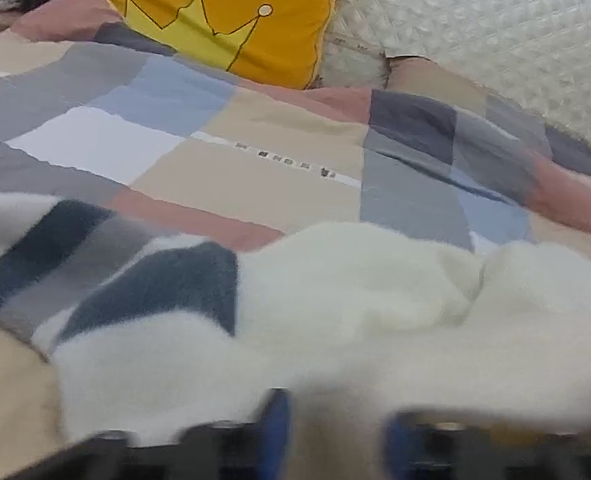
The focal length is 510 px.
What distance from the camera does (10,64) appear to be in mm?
733

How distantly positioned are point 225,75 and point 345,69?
0.380 metres

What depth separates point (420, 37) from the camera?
1140 mm

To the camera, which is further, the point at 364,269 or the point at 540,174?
the point at 540,174

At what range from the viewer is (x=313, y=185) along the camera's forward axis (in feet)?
2.106

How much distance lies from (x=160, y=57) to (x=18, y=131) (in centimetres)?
39.6

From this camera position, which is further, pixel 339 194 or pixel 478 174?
pixel 478 174

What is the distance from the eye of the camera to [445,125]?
0.904 metres

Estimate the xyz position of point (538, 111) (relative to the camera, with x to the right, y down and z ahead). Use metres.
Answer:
(0.593, -0.332, 1.142)

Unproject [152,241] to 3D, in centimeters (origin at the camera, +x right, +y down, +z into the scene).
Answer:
(-10.1, 0.0, 35.1)

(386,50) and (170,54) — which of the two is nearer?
(170,54)

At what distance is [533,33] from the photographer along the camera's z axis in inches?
42.75

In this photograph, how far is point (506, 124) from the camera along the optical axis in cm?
103.3

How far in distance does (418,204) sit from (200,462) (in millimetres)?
650

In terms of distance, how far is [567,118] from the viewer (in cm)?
113.3

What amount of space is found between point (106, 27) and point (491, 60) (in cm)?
87.3

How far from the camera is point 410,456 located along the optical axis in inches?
3.58

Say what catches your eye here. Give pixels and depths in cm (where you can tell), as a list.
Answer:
- bed [261,168]: 63.8 cm
- striped sleeve [18,257]: 31.9 cm
- yellow crown pillow [228,17]: 103.6 cm
- sweater [371,305]
